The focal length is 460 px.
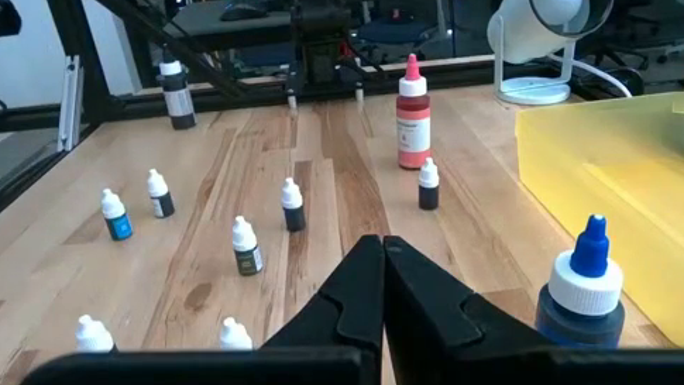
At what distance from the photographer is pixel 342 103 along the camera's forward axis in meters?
0.708

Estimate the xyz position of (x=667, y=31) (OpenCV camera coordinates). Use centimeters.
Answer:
(239.3, -118.2, 331.7)

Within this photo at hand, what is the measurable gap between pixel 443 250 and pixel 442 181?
0.387ft

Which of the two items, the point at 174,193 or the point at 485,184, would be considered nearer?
the point at 485,184

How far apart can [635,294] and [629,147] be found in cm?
21.9

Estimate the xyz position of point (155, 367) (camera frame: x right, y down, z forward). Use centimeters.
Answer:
(-1.4, 1.3, 3.5)

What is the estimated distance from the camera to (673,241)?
253 mm

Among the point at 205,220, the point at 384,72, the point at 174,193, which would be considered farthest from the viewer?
the point at 384,72

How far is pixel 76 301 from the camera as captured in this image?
352mm

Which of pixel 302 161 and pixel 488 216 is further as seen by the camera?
pixel 302 161

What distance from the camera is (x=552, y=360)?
37 millimetres

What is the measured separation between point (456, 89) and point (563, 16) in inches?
7.68

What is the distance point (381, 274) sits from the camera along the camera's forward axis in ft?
0.274

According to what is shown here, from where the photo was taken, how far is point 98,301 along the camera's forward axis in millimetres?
350

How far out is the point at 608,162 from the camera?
1.503ft

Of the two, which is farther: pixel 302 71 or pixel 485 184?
pixel 302 71

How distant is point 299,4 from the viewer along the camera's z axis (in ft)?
2.174

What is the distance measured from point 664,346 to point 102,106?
76.5 centimetres

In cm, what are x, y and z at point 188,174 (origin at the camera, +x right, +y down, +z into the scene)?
(-18.0, -2.2, 53.5)

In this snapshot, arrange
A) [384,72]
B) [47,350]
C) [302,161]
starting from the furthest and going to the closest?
[384,72] → [302,161] → [47,350]

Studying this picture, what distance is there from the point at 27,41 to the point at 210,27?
6.164 feet

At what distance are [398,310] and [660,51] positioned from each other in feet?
13.719

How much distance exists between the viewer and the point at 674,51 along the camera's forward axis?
335.3 centimetres
